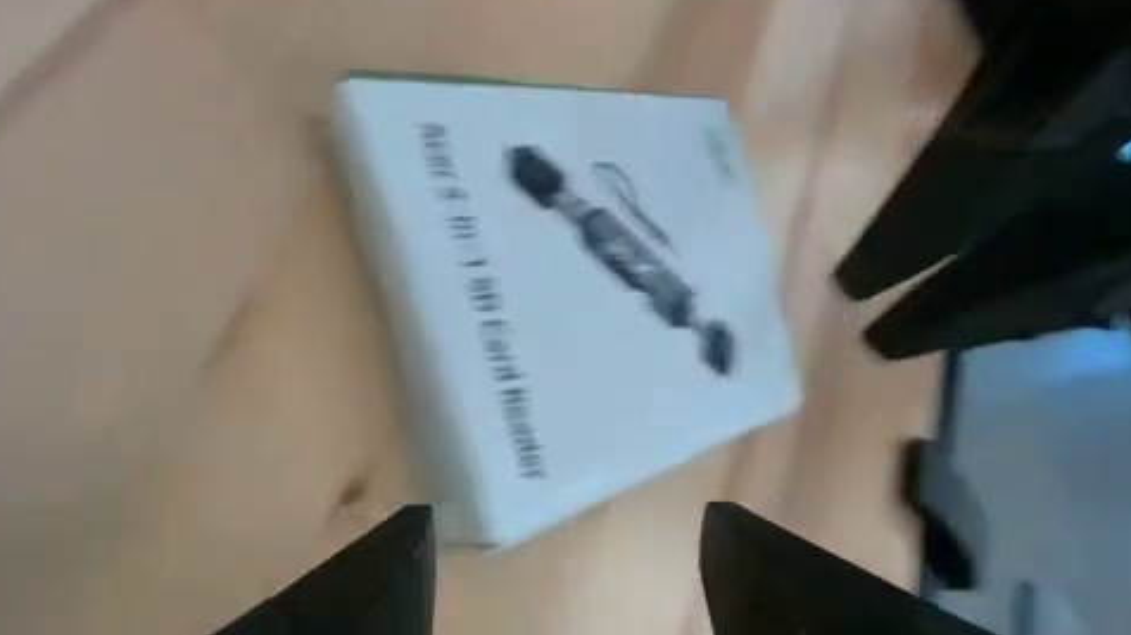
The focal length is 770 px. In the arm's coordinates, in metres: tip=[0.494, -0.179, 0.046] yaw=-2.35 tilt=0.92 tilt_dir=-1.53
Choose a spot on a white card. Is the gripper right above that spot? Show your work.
White card: at (561, 291)
Where the gripper would land: (400, 558)
Gap right in the picture ≈ 0.022 m
Gap up in the picture ≈ 0.053 m
Picture right, in the arm's axes = (cos(yaw), sin(yaw)) = (cos(-2.35), sin(-2.35)) = (-0.703, -0.711)
Picture up, in the arm's axes = (-sin(yaw), cos(yaw)) = (0.711, -0.703)
Move = gap right × picture right + gap up × picture up = 0.022 × (-0.703, -0.711) + 0.053 × (0.711, -0.703) = (0.022, -0.053) m
Target = tip + move = (0.494, -0.179) + (0.022, -0.053) = (0.516, -0.232) m
Distance to move = √(0.022² + (-0.053)²) = 0.057 m
Lined up (within 0.02 m)? 0.057 ≥ 0.02, so no
